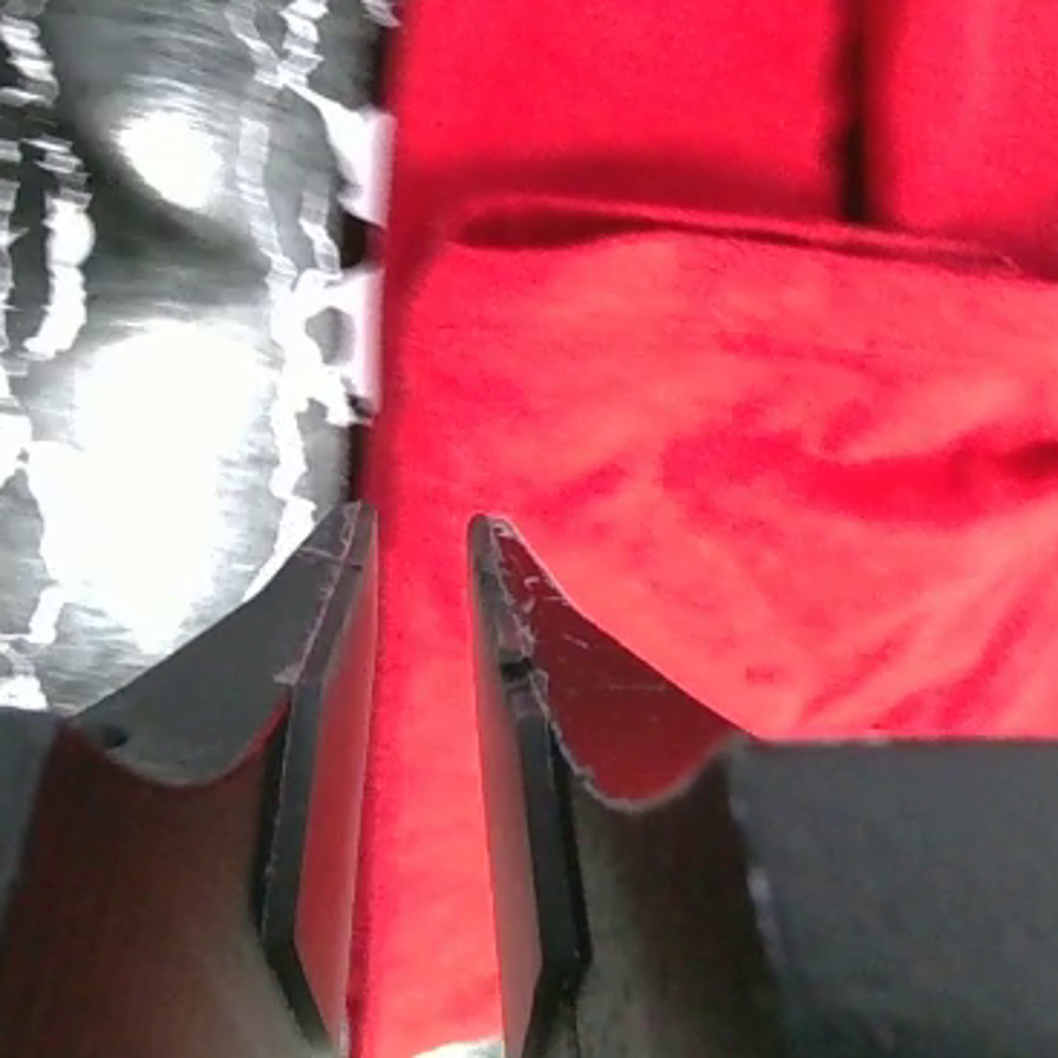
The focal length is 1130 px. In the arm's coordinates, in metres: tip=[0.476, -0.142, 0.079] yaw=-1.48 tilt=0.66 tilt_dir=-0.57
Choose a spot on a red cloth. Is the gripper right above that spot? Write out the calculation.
Red cloth: at (851, 462)
Where the gripper would land: (270, 382)
Offset right in the image ≈ 0.119 m
Offset up in the image ≈ -0.027 m
Image right, in the arm's axes = (cos(yaw), sin(yaw)) = (cos(-1.48), sin(-1.48)) = (0.091, -0.996)
Image up, in the arm's axes = (-sin(yaw), cos(yaw)) = (0.996, 0.091)
Move = offset right · image right + offset up · image up = 0.119 · (0.091, -0.996) + (-0.027) · (0.996, 0.091) = (-0.016, -0.121) m
New position = tip + move = (0.476, -0.142) + (-0.016, -0.121) = (0.460, -0.263) m
Distance to move = √((-0.016)² + (-0.121)²) = 0.122 m
Lined up (within 0.02 m)? 0.122 ≥ 0.02, so no
